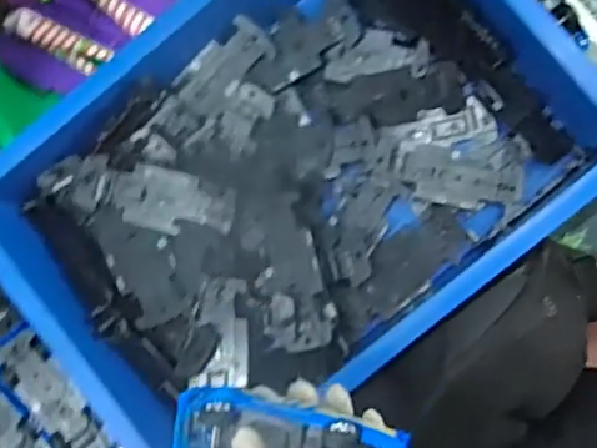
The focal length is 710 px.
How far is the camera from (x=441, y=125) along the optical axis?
0.602 metres

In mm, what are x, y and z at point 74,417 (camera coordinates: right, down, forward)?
(-193, 168, 651)

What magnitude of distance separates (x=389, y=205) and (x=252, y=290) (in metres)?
0.136

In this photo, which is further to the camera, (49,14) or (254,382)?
(49,14)

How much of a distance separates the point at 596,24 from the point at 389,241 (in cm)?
26.0

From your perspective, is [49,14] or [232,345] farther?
[49,14]

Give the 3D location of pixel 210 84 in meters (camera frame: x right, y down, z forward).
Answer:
(-0.074, -0.120, 0.616)

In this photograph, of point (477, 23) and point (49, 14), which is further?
point (49, 14)

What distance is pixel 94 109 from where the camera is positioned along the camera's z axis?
0.582 meters

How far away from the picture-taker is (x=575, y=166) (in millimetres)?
557

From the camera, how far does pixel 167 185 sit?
0.601 meters

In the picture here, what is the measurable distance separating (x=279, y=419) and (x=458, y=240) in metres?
0.261

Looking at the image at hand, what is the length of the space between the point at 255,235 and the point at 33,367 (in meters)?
0.232

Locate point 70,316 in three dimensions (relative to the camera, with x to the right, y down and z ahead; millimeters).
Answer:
(-178, 73, 589)

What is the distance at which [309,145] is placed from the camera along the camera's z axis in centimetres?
61.6

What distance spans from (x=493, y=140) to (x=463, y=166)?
0.035m

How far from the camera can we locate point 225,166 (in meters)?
0.609

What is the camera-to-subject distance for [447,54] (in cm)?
58.4

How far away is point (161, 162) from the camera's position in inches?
24.48

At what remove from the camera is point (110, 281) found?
0.591 meters

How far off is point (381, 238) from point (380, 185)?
4.8cm
